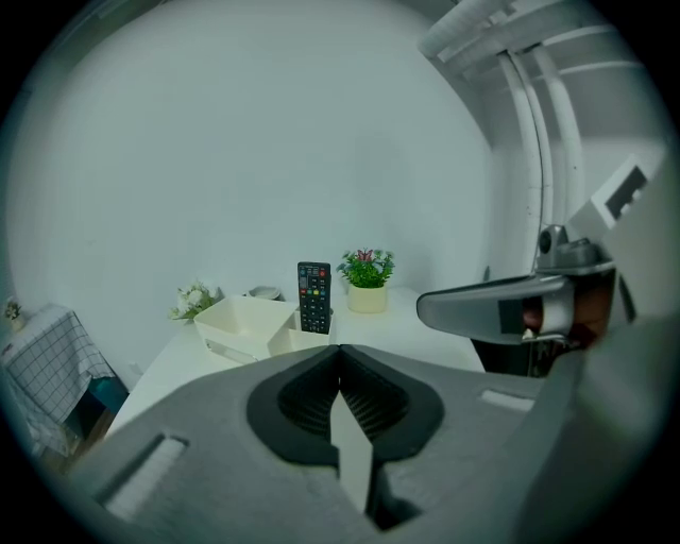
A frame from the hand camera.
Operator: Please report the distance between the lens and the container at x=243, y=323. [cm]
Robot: 34.7 centimeters
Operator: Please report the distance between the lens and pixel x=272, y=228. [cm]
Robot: 45.8 centimeters
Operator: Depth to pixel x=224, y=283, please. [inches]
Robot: 18.0 inches
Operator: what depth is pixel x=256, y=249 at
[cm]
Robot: 46.1 centimeters
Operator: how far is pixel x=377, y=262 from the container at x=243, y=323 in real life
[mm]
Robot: 392 millimeters
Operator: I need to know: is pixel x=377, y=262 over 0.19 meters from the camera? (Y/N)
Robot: Y
